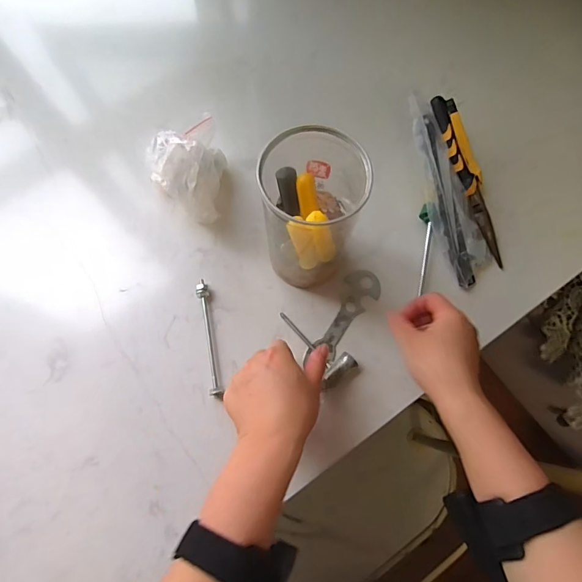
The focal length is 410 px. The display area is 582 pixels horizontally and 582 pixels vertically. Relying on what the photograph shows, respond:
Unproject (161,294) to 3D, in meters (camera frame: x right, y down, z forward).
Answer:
(-0.145, 0.004, 0.459)

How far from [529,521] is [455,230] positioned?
28.2 centimetres

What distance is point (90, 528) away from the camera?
391 mm

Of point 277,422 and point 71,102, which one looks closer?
point 277,422

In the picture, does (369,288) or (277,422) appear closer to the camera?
(277,422)

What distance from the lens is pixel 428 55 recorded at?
543 mm

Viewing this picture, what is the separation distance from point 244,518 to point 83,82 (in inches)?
57.54

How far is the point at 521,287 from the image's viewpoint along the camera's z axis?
0.461m

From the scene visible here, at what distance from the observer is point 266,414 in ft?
1.048

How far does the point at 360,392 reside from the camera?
1.413ft

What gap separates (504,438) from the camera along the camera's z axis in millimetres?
289

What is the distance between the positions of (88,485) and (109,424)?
5.8 cm

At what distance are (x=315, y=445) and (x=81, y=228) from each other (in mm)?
1103

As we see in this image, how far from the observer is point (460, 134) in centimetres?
47.7

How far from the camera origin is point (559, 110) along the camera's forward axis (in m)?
0.534

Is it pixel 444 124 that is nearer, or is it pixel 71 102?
pixel 444 124

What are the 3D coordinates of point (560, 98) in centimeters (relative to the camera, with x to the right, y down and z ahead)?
(35.4, -25.3, 53.7)

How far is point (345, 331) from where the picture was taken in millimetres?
448

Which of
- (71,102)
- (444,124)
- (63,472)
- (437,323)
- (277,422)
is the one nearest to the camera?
(277,422)

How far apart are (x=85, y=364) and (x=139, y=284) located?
4.05 inches

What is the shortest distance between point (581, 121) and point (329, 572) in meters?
0.934

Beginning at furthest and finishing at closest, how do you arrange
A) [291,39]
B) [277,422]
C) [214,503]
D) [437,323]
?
1. [291,39]
2. [437,323]
3. [277,422]
4. [214,503]

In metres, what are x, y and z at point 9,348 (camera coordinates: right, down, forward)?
(-0.304, 0.062, 0.442)
